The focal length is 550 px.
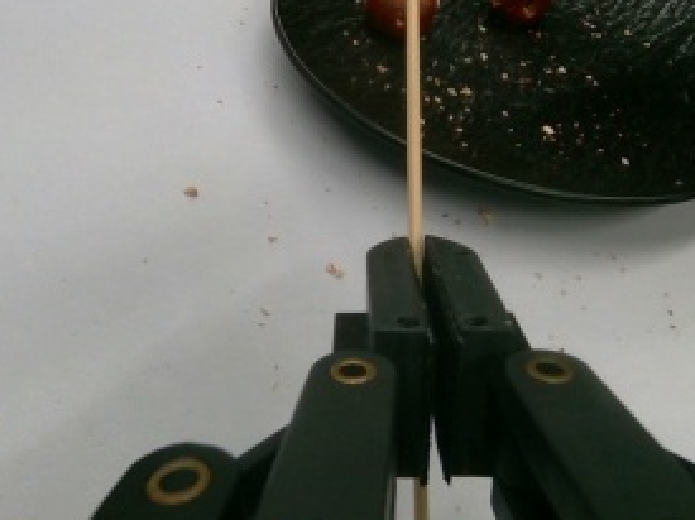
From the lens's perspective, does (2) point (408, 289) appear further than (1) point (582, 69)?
No

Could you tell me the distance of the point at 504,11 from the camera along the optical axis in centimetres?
24.4

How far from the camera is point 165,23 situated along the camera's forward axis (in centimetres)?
23.5

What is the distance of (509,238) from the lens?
0.18 m

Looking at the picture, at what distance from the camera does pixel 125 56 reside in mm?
218

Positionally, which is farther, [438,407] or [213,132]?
[213,132]

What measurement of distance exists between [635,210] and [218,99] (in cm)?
15.9

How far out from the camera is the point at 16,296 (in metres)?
0.15

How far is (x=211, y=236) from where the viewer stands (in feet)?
0.55

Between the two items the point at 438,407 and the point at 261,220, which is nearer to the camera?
the point at 438,407

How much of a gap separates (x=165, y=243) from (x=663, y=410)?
149mm

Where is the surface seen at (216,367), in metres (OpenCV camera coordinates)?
(-0.034, 0.028, 0.143)

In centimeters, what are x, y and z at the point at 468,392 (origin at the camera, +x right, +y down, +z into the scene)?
(1.7, 1.9, 7.6)

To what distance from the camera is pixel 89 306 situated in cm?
15.0

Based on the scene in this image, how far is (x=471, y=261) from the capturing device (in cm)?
9.6

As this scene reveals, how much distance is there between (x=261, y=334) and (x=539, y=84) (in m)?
0.15

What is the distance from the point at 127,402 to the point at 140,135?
99 millimetres

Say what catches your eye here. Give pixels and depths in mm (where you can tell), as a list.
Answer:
- thin wooden skewer (410, 102)
- plate (605, 102): 217 mm
